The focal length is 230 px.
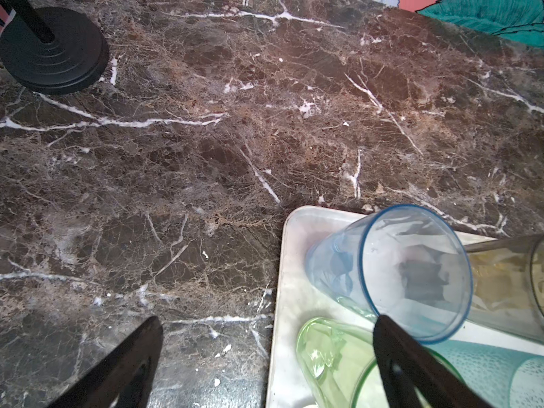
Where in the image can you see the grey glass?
(416, 271)

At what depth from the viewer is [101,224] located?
0.251m

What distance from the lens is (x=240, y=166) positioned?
0.297 metres

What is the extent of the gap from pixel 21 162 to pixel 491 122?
0.681 meters

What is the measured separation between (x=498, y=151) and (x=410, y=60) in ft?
0.668

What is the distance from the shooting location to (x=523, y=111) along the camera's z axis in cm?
42.0

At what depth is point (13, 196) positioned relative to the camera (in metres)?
0.240

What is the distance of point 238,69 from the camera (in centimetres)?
32.8

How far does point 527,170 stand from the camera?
0.389m

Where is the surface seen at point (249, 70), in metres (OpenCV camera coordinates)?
(-0.033, -0.185, 0.332)

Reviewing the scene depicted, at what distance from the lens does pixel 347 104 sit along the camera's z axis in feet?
1.153

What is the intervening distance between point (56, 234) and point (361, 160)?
0.382 metres

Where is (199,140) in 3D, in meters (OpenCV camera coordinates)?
(-0.095, -0.078, 0.294)

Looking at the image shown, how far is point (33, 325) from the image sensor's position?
220 millimetres

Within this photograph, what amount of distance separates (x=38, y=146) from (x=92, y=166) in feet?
0.203

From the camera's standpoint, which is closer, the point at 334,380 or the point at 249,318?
the point at 334,380

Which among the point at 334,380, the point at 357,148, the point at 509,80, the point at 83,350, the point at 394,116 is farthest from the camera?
the point at 509,80

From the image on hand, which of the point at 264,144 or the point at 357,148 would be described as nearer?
the point at 264,144
